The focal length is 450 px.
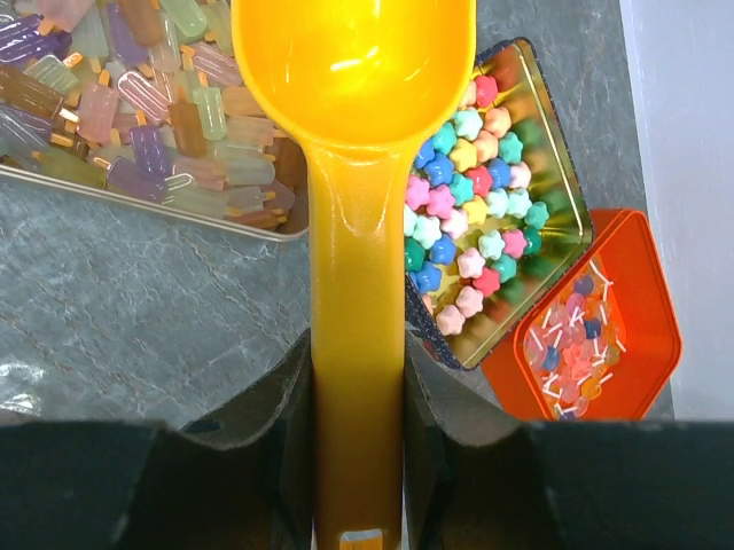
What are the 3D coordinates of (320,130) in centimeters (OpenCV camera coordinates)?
(-1.0, -3.4, 10.3)

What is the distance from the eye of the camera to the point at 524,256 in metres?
0.38

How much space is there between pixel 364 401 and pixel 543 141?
0.31 m

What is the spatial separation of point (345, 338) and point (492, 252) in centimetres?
26.8

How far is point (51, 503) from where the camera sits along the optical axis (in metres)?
0.03

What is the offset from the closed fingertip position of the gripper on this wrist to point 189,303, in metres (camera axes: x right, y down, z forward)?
(-0.099, -0.005, 0.108)

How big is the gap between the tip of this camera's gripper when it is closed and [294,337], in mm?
152

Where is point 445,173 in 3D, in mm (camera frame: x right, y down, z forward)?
(57, -74, 321)

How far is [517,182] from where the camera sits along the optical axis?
35.9 centimetres

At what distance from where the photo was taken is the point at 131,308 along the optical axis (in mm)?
242

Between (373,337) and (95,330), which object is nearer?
(373,337)

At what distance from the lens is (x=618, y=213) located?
378 mm

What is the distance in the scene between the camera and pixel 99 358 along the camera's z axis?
0.24 m

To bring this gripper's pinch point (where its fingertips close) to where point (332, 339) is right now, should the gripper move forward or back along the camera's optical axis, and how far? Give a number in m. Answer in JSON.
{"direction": "back", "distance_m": 0.046}

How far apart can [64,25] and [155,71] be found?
0.04 m

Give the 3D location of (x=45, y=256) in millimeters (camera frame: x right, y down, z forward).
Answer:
(-159, -10, 220)

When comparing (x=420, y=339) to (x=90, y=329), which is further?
(x=420, y=339)

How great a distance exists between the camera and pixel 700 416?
0.56m

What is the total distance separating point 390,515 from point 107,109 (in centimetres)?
22.3

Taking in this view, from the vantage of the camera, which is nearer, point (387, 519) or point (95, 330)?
point (387, 519)

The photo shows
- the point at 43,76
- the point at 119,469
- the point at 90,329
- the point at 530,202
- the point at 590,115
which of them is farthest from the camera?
the point at 590,115

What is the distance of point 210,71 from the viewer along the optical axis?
24.1cm

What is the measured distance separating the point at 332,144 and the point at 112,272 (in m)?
0.19

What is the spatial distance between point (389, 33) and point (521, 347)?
258mm

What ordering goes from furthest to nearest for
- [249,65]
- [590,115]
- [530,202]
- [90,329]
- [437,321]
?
[590,115] → [530,202] → [437,321] → [90,329] → [249,65]

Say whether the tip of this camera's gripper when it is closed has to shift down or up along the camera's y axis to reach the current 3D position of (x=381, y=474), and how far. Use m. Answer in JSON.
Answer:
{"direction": "down", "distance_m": 0.026}

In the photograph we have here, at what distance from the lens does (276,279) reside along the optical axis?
28.3 centimetres
